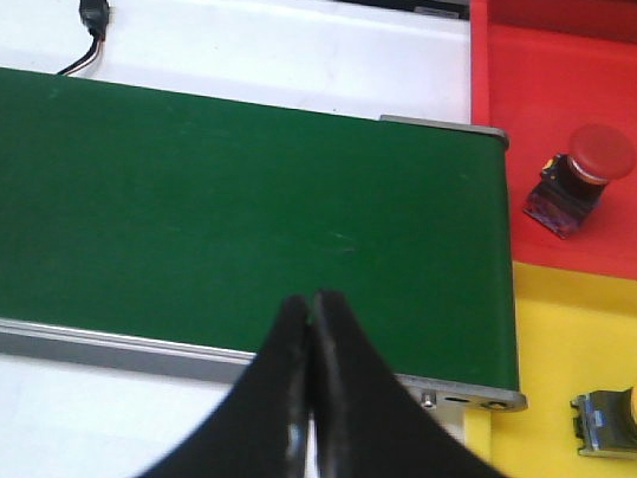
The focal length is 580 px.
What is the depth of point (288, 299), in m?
0.108
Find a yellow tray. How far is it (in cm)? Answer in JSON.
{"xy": [591, 329], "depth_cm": 35.8}
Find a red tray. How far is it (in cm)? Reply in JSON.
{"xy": [567, 58], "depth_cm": 48.2}
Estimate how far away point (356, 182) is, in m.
0.325
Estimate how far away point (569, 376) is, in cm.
34.3
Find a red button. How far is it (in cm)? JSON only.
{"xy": [602, 152], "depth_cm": 33.9}
